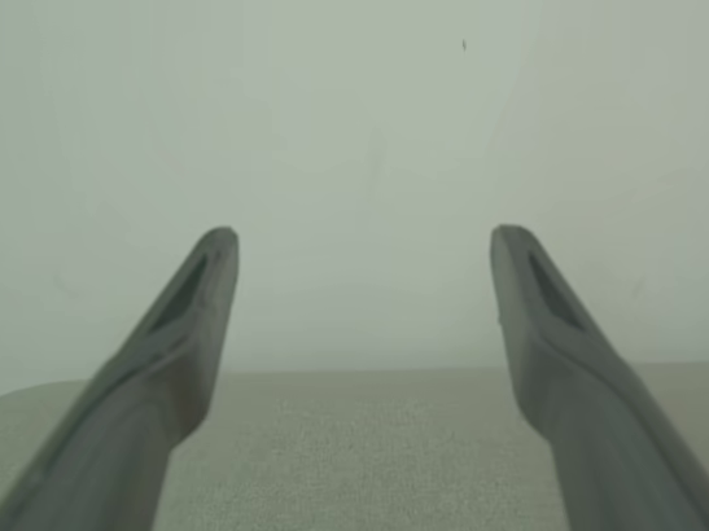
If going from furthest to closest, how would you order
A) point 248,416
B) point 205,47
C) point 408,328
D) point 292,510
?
point 408,328, point 205,47, point 248,416, point 292,510

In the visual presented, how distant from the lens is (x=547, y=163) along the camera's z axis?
0.583m

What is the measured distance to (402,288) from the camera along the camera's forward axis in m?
0.629

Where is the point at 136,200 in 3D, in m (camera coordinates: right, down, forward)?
(-0.208, -0.062, 0.598)

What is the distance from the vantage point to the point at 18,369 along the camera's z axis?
667 millimetres

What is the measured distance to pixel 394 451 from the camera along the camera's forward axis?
15.69 inches

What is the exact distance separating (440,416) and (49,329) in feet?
1.402

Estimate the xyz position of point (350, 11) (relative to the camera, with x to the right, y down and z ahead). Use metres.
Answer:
(-0.004, -0.223, 0.533)

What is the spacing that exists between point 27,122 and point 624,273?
0.589m

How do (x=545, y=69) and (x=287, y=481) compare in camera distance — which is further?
(x=545, y=69)

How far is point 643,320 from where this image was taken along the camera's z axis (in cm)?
64.5

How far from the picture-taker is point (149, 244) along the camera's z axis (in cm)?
61.5

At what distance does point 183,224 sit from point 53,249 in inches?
5.26

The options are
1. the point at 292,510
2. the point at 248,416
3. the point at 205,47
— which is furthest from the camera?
the point at 205,47

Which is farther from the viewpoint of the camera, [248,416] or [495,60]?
[495,60]

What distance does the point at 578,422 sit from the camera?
0.248 ft

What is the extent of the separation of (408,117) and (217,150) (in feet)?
0.591

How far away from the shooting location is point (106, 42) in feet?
1.791

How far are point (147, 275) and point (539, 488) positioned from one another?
419 mm

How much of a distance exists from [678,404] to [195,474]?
1.042ft

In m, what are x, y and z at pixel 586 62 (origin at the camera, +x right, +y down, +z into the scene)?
(0.207, -0.181, 0.548)

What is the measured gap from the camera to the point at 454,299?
0.633m
